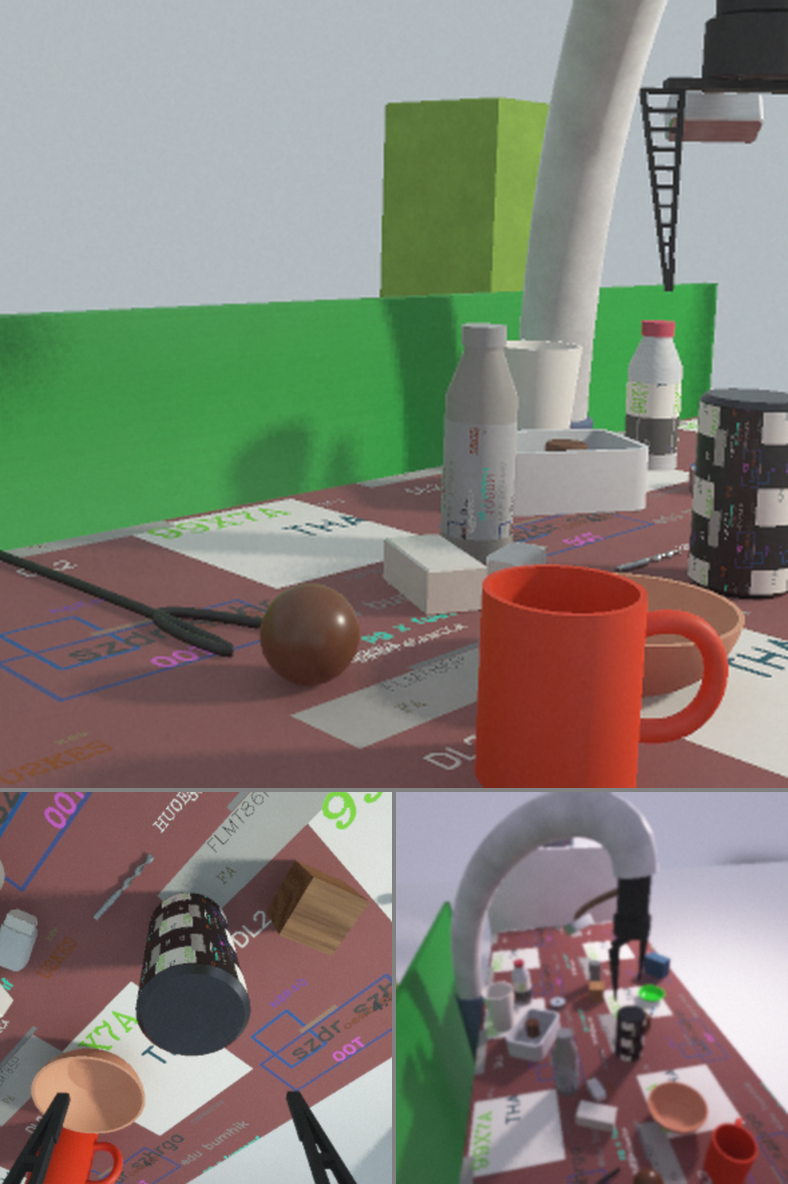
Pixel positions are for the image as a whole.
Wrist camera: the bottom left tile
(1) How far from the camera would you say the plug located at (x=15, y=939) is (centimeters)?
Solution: 28.8 centimeters
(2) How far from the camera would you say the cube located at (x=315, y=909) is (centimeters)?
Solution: 25.8 centimeters
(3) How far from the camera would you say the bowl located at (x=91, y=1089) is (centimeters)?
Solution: 40.6 centimeters
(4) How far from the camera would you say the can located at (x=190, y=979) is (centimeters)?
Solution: 19.5 centimeters
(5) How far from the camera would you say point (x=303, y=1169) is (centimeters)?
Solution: 175.5 centimeters
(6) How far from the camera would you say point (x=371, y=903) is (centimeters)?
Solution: 30.6 centimeters
